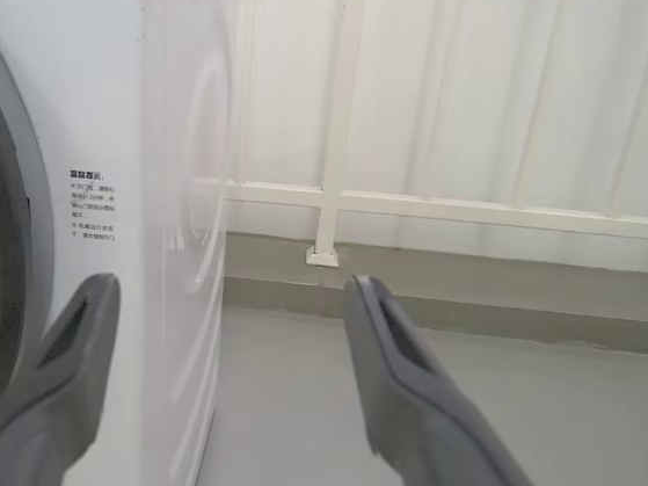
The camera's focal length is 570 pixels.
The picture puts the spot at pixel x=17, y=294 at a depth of 13 in.
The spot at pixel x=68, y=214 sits 14 in from the camera.
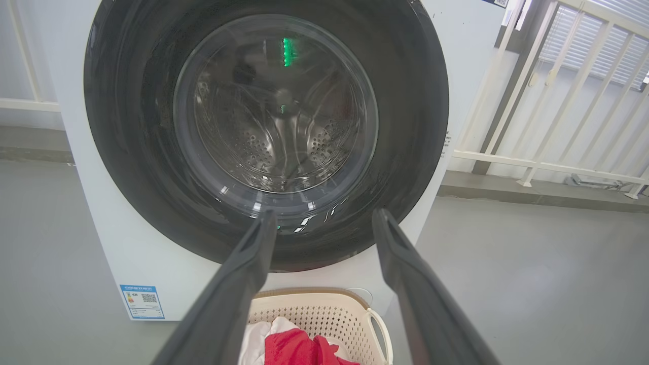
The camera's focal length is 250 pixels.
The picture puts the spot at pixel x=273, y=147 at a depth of 16 in.
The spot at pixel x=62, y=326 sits 20 in from the camera.
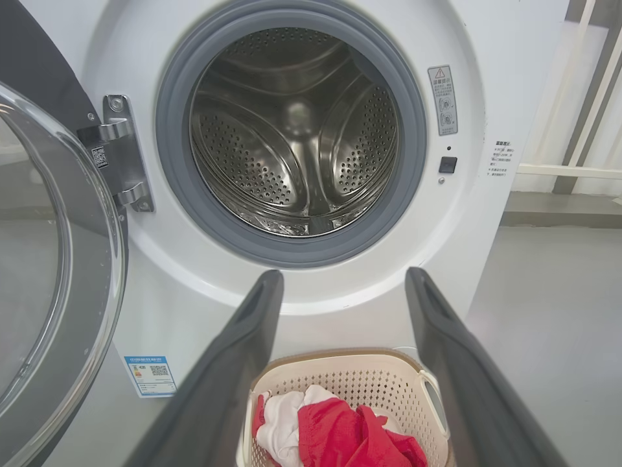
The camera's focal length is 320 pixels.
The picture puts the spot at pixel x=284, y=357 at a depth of 21 in.
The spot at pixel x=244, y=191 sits 31 in from the camera.
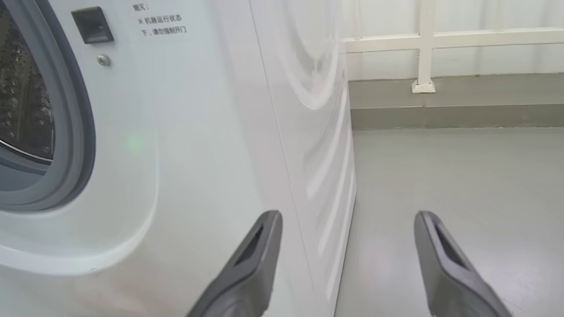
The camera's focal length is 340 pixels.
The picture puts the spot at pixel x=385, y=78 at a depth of 47 in.
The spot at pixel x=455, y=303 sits 3 in from the camera.
